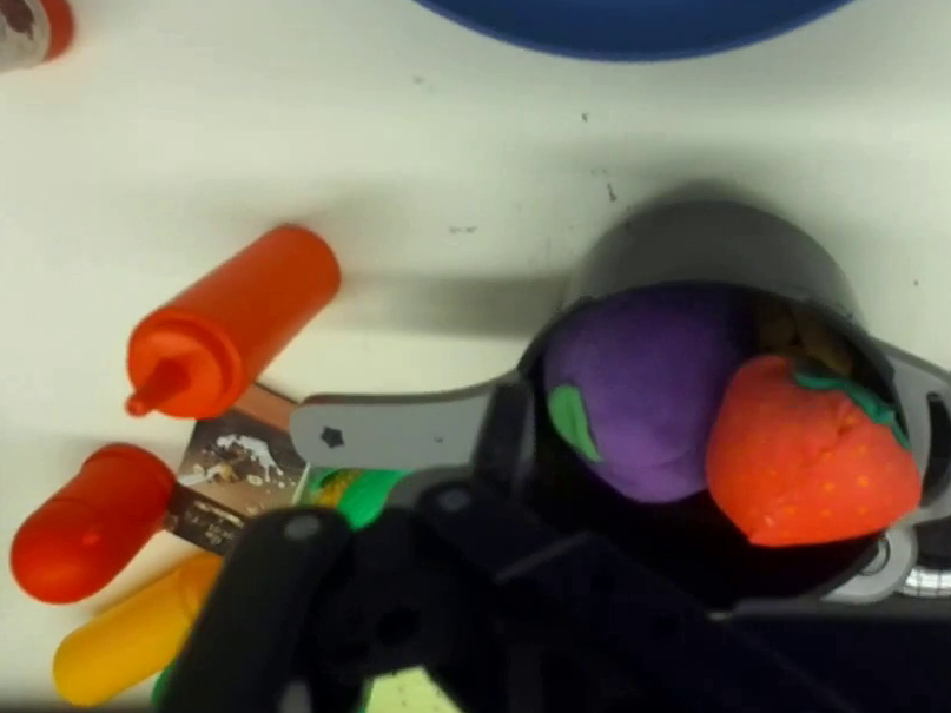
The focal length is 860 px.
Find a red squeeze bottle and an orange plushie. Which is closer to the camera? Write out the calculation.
Red squeeze bottle: pixel (205, 344), depth ≈ 24.7 cm
Orange plushie: pixel (812, 476), depth ≈ 21.1 cm
Depths: 21.1 < 24.7
Closer to the camera: orange plushie
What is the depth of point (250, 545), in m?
0.106
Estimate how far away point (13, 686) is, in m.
0.445
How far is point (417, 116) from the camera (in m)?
0.306
